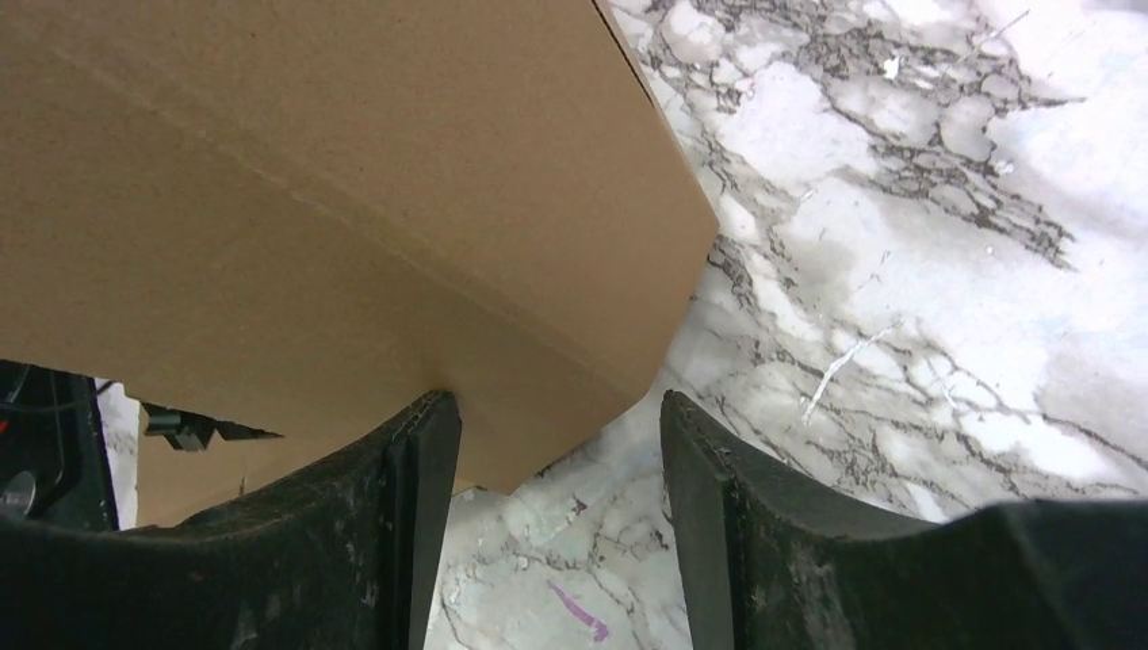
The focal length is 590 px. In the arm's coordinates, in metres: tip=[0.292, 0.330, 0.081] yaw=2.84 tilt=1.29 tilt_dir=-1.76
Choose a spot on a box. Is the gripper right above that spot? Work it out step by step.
Box: pixel (352, 202)
Spot straight below the gripper: (634, 450)
Gap right in the image ≈ -0.004 m
Gap up in the image ≈ 0.017 m
Image right, in the arm's axes = (cos(yaw), sin(yaw)) = (cos(2.84), sin(2.84)) = (-0.955, 0.297)
Image up, in the arm's axes = (-sin(yaw), cos(yaw)) = (-0.297, -0.955)
Move = gap right × image right + gap up × image up = -0.004 × (-0.955, 0.297) + 0.017 × (-0.297, -0.955) = (-0.001, -0.017) m
Goal = tip + move = (0.292, 0.330) + (-0.001, -0.017) = (0.291, 0.313) m
Length of the move = √((-0.001)² + (-0.017)²) = 0.017 m
Lined up (within 0.02 m)? 0.017 < 0.02, so yes
